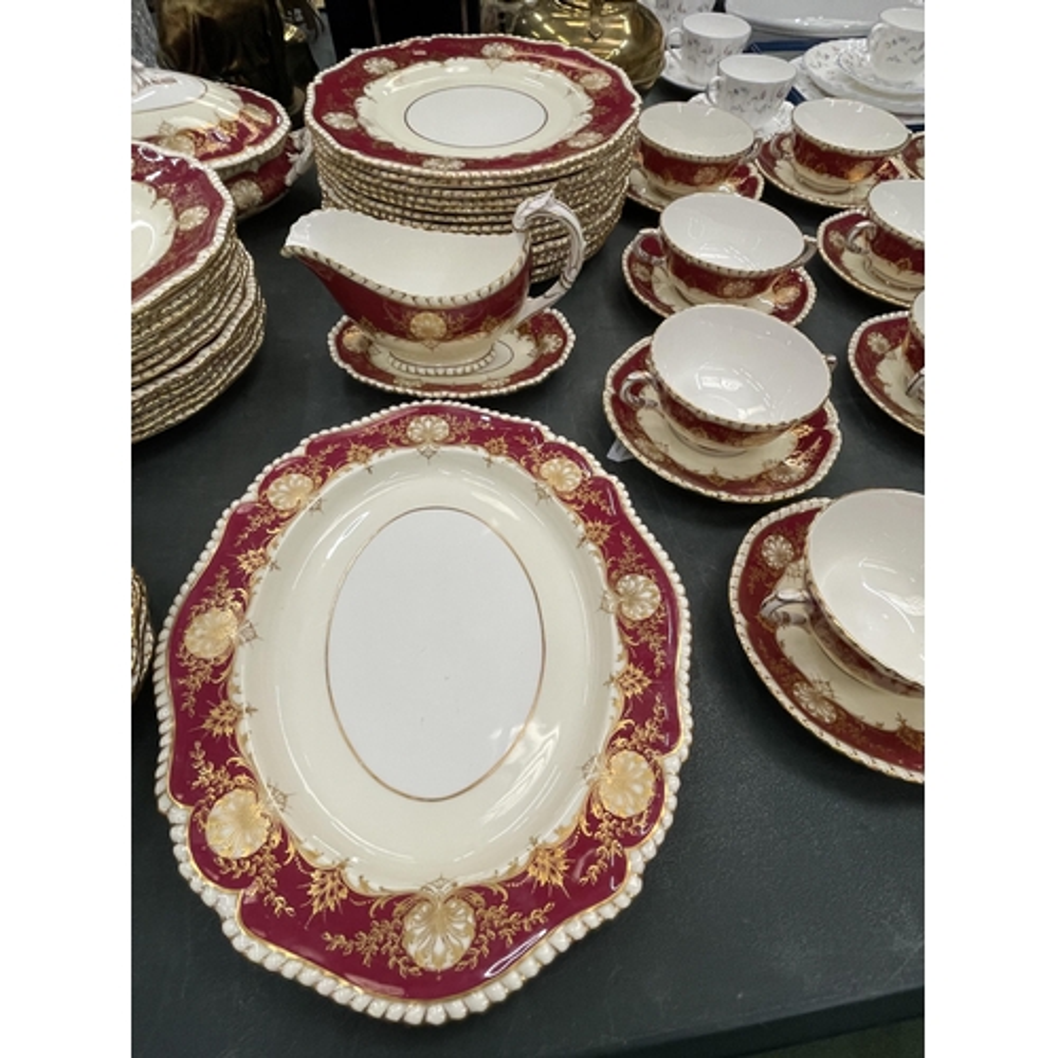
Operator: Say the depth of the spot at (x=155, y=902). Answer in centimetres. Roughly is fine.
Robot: 46 cm
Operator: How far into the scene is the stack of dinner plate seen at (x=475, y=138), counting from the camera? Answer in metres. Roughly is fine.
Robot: 0.72 m
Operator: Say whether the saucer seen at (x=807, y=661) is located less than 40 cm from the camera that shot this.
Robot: No
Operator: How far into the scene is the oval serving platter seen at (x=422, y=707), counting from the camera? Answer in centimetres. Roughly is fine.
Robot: 50 cm
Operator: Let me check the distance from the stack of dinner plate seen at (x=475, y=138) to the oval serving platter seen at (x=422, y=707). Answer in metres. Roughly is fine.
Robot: 0.45 m
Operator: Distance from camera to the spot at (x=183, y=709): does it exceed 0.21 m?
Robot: Yes
